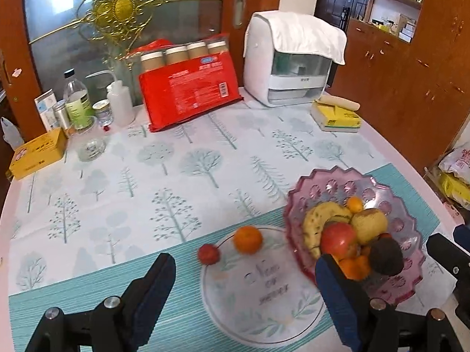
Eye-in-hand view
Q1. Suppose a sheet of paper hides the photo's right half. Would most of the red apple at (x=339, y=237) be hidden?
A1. yes

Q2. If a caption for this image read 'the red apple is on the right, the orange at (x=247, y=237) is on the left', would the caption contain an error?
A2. no

